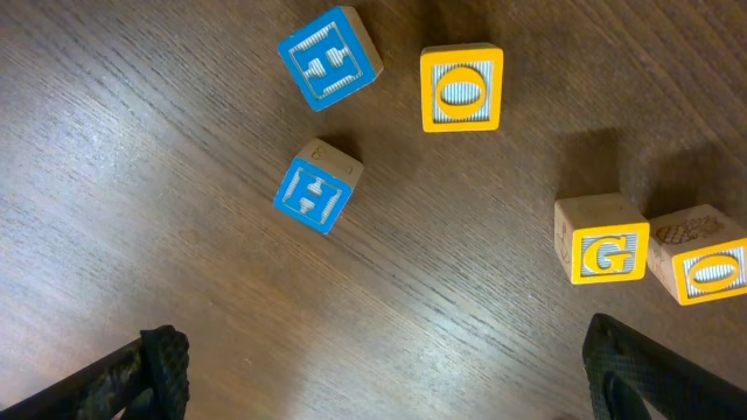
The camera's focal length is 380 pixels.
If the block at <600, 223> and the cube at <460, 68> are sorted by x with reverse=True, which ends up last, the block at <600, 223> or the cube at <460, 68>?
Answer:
The cube.
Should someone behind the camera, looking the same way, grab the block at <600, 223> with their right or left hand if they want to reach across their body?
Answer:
Left.
